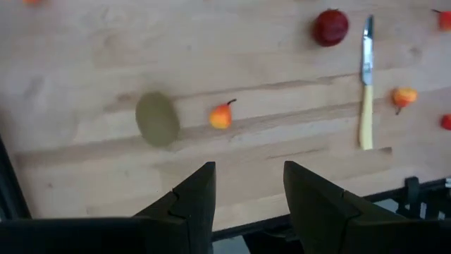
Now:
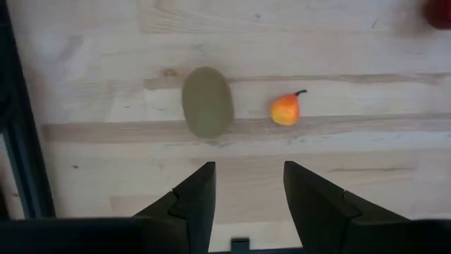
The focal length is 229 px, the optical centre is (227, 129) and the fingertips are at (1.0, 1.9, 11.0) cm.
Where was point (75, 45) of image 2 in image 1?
[37, 84]
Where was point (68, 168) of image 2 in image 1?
[44, 188]
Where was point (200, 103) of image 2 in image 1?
[151, 121]
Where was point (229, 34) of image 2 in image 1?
[168, 62]
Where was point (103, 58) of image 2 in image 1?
[64, 92]
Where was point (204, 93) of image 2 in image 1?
[153, 112]
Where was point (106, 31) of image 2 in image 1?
[64, 70]
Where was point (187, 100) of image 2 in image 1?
[141, 119]
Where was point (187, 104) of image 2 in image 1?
[141, 122]
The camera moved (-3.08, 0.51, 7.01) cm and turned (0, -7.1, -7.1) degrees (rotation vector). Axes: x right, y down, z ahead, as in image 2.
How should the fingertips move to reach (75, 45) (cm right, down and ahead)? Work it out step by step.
Same point in image 1: (37, 84)
Lens distortion: small
Corrected for the turn = (37, 84) rotated by (0, 7.1, 7.1) degrees = (87, 68)
Shift in y = 68 − 45 = 23 px
Pixels from centre = 68 − 129 = -61 px
Depth = (focal length × move down − pixels from centre × move ahead) / shift = (229 × 0.51 − (-61) × 7.01) / 23 = (116.79 − (-427.61)) / 23 = 544.4 / 23 = 23.7 cm
Right of the camera ≈ -16.0 cm
Down from the camera ≈ -8.8 cm
From the fingertips = (right, down, depth) − fingertips = (-16.0, -8.8, 23.7) − (1.0, 1.9, 11.0) = (-17.0, -10.7, 12.7) cm
Between the fingers? no
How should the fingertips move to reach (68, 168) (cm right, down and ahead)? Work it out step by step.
Same point in image 1: (44, 188)
Lens distortion: small, but there's too little parallax to triangulate reliably
Depth by eye ≈ 27.1 cm
Right of the camera ≈ -19.0 cm
Down from the camera ≈ 4.7 cm
From the fingertips = (right, down, depth) − fingertips = (-19.0, 4.7, 27.1) − (1.0, 1.9, 11.0) = (-20.0, 2.8, 16.1) cm
Between the fingers? no
